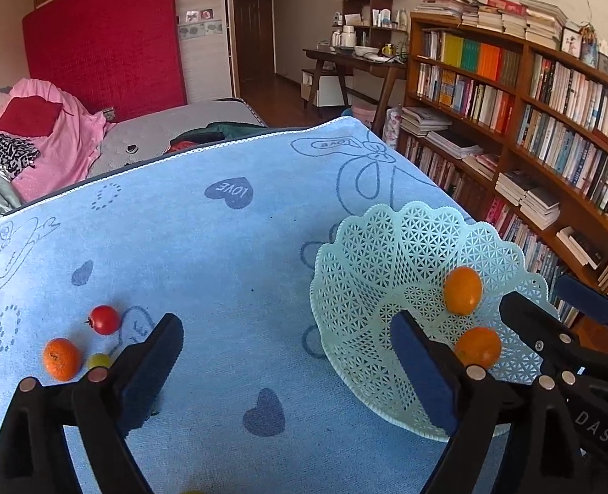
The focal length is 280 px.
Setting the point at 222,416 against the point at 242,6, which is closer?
the point at 222,416

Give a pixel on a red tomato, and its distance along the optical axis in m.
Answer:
[105,320], 0.199 m

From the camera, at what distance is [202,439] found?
0.524 feet

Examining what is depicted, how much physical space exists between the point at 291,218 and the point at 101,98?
303.8 centimetres

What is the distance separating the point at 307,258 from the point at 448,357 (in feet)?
0.688

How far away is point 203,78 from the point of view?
8.697 ft

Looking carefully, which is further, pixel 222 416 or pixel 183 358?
pixel 183 358

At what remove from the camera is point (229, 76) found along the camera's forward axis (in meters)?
2.814

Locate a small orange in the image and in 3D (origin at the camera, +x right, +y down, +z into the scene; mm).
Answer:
[61, 359], at (-200, 97, 156)

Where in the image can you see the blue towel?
(207, 265)

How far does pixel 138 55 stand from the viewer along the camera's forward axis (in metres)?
1.962

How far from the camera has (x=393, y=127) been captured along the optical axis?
175.1 centimetres

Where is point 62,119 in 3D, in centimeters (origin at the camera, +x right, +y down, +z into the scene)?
(-145.2, -76.4, 110.3)

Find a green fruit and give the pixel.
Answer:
(98, 361)

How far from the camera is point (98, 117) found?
4.877 feet

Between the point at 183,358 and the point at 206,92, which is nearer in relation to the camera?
the point at 183,358

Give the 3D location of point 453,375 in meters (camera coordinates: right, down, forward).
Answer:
(0.046, 0.039, 0.071)

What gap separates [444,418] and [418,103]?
1.931m

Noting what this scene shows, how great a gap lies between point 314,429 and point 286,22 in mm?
5026

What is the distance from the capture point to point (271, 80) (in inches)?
168.57

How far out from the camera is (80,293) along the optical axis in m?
0.230
